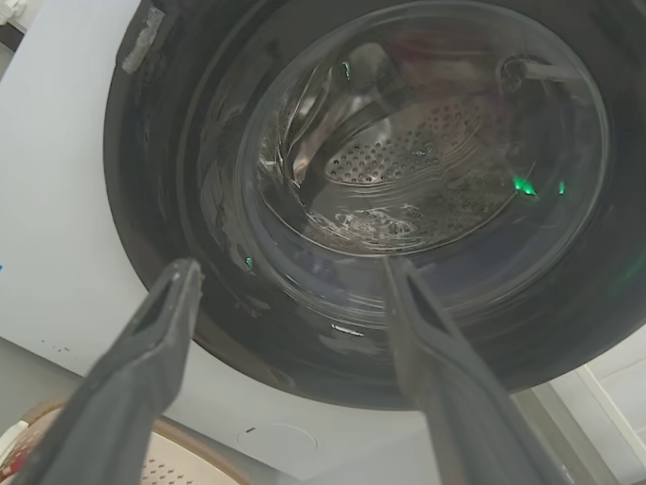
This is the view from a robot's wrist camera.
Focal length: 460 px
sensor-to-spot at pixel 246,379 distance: 58 cm
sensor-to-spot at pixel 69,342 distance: 54 cm
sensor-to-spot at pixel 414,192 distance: 47 cm
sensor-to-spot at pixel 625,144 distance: 37 cm
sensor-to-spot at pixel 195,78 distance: 33 cm
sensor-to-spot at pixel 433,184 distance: 47 cm
